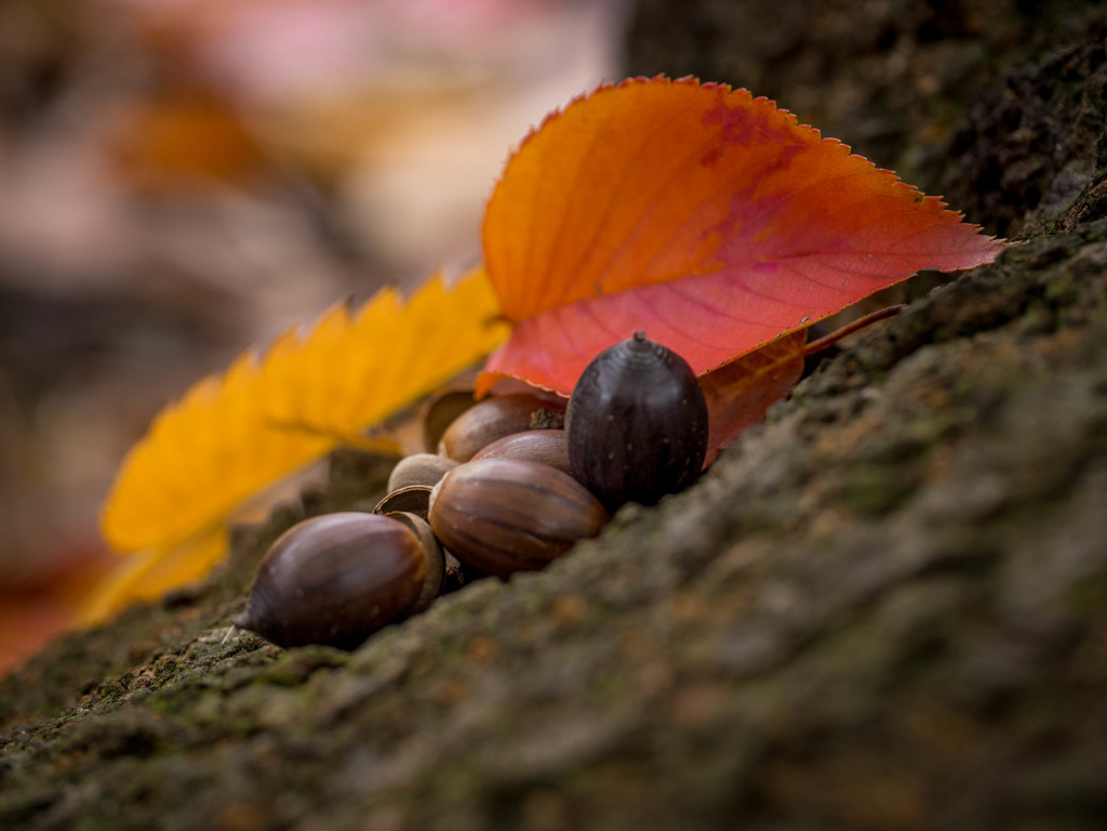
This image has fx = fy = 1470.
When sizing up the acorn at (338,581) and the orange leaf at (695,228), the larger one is the orange leaf.
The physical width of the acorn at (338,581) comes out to 0.5 inches.
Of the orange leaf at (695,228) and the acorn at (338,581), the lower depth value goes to the acorn.
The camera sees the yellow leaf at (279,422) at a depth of 6.9 inches.
